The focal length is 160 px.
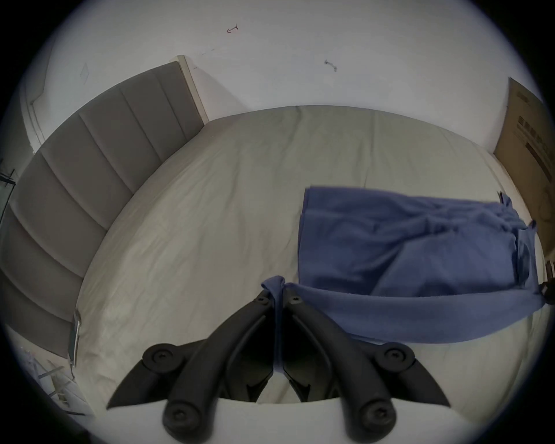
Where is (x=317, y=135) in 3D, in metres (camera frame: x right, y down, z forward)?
(0.092, -0.203, 0.339)

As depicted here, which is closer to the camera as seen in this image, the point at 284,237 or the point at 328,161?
the point at 284,237

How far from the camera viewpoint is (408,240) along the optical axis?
16.0 centimetres

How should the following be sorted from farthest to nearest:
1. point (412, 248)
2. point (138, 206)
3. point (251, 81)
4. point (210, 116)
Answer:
point (210, 116) > point (251, 81) > point (138, 206) > point (412, 248)

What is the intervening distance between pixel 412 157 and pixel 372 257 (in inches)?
10.61

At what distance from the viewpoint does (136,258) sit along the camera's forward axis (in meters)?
0.22

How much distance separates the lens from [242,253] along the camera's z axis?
0.625 feet

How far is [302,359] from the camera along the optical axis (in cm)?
6.7

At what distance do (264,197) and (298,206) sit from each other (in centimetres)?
5.4

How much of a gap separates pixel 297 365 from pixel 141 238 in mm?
330

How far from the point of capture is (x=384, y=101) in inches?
16.41

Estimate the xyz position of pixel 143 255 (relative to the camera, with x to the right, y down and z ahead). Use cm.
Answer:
(-23.3, 5.6, 21.9)

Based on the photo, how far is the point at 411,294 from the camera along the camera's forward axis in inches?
5.02

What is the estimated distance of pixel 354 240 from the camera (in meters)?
0.17

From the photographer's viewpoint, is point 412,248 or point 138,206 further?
point 138,206

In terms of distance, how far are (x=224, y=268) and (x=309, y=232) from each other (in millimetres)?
108

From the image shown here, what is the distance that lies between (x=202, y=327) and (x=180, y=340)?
0.119 feet

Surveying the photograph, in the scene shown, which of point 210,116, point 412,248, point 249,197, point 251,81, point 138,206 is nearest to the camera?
point 412,248

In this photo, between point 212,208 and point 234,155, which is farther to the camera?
point 234,155

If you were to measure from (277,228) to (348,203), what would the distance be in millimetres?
96

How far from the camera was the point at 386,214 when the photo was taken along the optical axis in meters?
0.18

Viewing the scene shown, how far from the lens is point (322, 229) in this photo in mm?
182

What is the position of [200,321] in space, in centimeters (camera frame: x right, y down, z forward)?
(-8.5, 10.9, 14.7)
